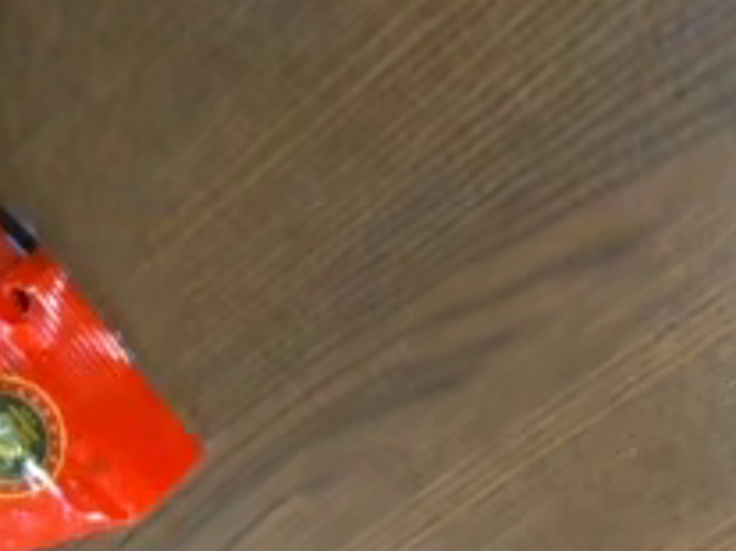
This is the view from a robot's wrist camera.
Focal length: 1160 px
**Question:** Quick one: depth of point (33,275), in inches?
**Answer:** 10.6 inches, roughly.

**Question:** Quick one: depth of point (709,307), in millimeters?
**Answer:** Approximately 262 millimeters.

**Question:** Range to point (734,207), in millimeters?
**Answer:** Close to 255 millimeters.

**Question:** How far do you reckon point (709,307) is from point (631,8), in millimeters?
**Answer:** Approximately 69 millimeters.

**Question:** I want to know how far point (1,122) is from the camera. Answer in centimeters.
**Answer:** Somewhere near 27.0 centimeters.

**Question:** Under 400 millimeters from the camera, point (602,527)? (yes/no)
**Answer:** Yes

